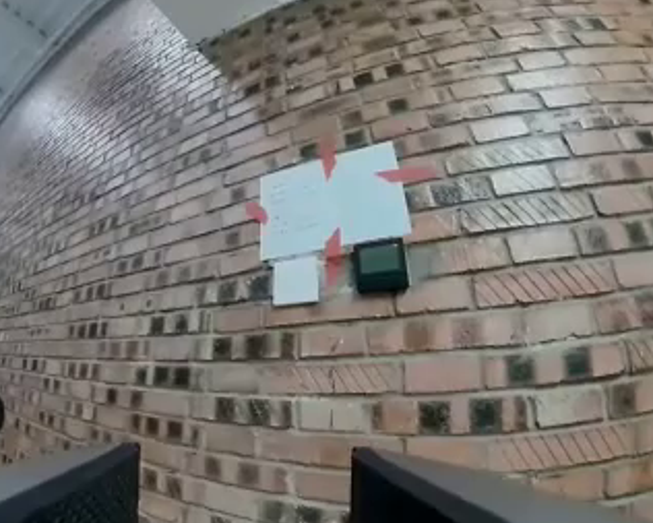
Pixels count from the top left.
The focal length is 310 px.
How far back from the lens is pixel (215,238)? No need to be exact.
693mm

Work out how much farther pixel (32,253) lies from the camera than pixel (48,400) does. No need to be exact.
360mm

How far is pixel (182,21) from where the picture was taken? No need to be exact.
1024mm

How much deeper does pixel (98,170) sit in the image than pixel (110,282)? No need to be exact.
262mm

